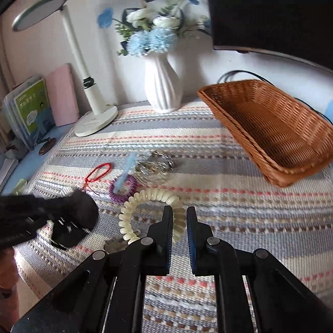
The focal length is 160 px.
<question>Between the brown wicker basket near (x=277, y=128) and the white vase near (x=162, y=84), what's the distance?
(1) 53.9 cm
(2) 27.0 cm
(3) 107.9 cm
(4) 13.5 cm</question>
<answer>2</answer>
<question>The white vase near (x=162, y=84) is it farther from camera than pixel (x=99, y=78)?
(1) Yes
(2) No</question>
<answer>2</answer>
<question>i need the depth for the brown wicker basket near (x=277, y=128)
(1) 37.3 cm
(2) 16.5 cm
(3) 56.1 cm
(4) 24.8 cm</question>
<answer>4</answer>
<question>Work out how far pixel (x=288, y=58) is from the camera's viewpoint.
(1) 35.6 cm
(2) 19.6 cm
(3) 64.7 cm</question>
<answer>2</answer>
<question>how about pixel (x=163, y=299), is it farther than 7 cm from the camera
(1) Yes
(2) No</question>
<answer>1</answer>
<question>With pixel (x=189, y=230) as zero, what's the depth of pixel (x=58, y=119)?
(1) 87.0 cm
(2) 158.3 cm
(3) 47.9 cm</question>
<answer>3</answer>
